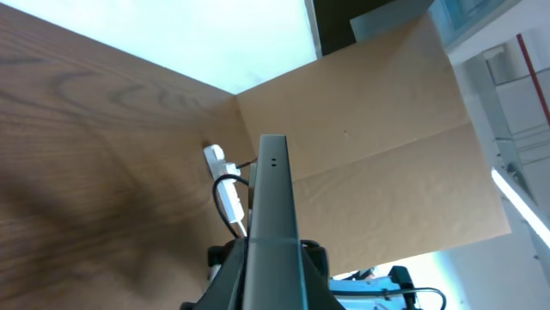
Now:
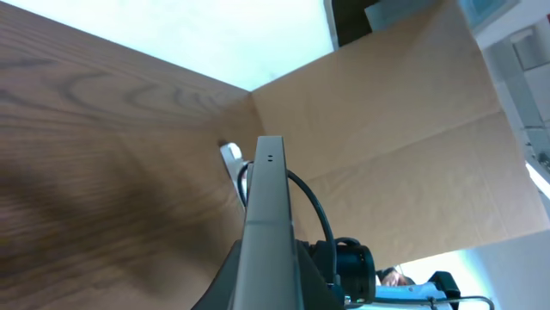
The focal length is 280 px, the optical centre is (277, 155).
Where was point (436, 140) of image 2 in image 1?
[411, 149]
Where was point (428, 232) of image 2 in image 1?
[401, 235]
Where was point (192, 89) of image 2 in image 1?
[177, 90]
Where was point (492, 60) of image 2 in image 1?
[467, 75]
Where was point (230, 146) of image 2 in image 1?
[213, 148]
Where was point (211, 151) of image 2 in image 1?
[195, 152]
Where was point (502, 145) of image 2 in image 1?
[469, 155]
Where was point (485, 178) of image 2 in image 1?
[453, 186]
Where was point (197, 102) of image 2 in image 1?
[182, 103]
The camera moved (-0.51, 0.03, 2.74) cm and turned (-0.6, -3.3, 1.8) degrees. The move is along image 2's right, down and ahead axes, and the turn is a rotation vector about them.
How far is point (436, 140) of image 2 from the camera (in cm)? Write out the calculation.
Same point in image 1: (411, 149)
Lens distortion: small
Without the rotation = (411, 149) rotated by (0.6, 3.3, -1.8) degrees = (431, 141)
Parallax in x = 431 - 436 = -5 px, too small to triangulate
Depth by eye ≈ 93.7 cm
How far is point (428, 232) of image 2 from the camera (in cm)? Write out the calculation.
Same point in image 1: (401, 235)
Lens distortion: small
Without the rotation = (401, 235) rotated by (0.6, 3.3, -1.8) degrees = (423, 230)
Parallax in x = 423 - 428 = -5 px, too small to triangulate
Depth by eye ≈ 96.3 cm
